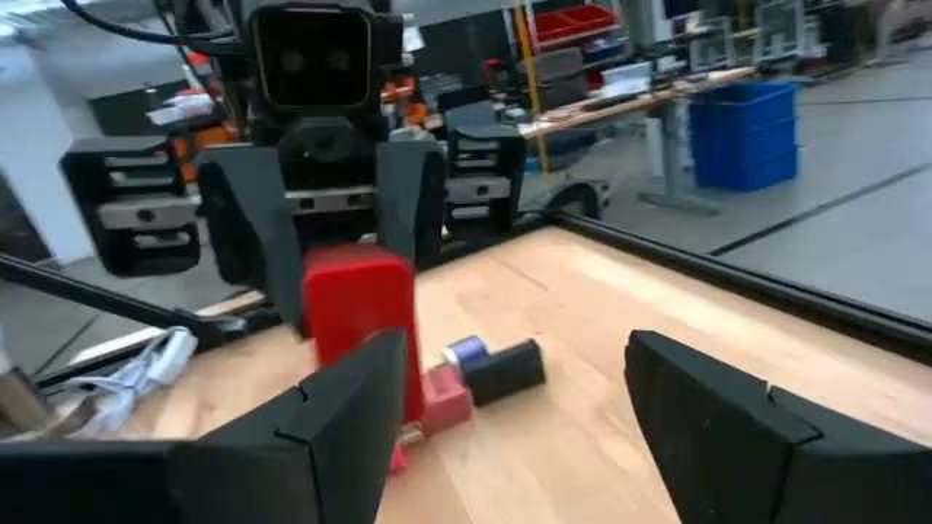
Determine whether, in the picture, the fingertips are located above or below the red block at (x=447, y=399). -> In the picture, the fingertips are above the red block at (x=447, y=399).
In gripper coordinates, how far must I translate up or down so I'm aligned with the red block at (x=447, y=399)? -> Shift 16.0 centimeters down.
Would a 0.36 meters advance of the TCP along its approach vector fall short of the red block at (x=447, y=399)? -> No.
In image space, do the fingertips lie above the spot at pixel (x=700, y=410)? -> Yes.
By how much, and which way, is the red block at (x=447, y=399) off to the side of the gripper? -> It's 2.6 centimeters to the left.
